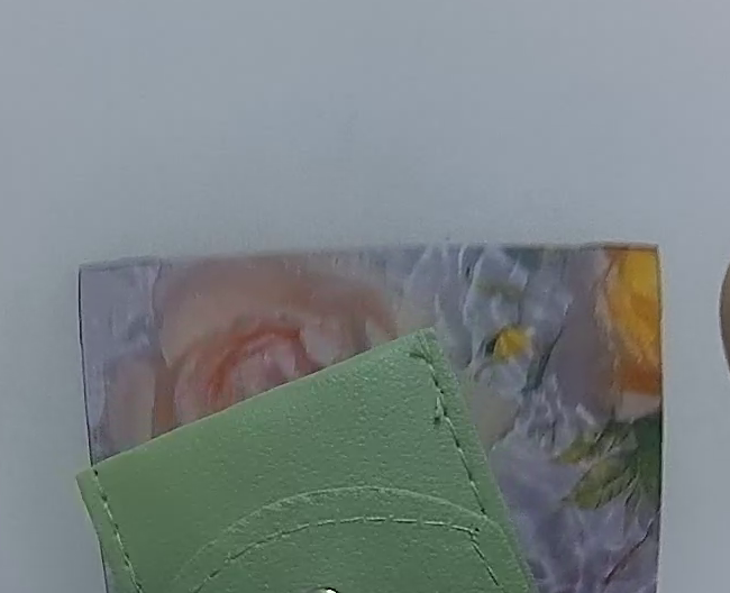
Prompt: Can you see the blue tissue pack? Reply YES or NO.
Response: NO

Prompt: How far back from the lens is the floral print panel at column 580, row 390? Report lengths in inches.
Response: 13.4 inches

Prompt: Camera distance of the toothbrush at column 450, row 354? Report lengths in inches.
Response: not in this picture

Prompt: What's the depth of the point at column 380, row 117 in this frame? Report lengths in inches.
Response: 13.6 inches

